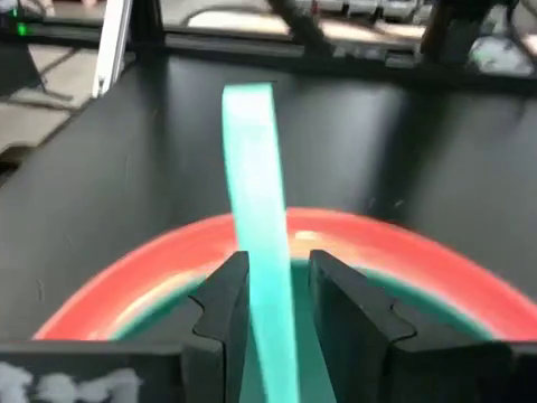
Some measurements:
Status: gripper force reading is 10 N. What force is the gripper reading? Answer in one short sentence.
The gripper force reading is 10 N.

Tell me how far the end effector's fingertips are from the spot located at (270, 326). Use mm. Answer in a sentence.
Distance is 18 millimetres.

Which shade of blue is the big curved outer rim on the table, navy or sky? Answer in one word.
Red

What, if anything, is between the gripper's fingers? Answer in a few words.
A long mint-green strip

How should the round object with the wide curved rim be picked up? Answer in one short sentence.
Grip it gently by the rim and keep it level.

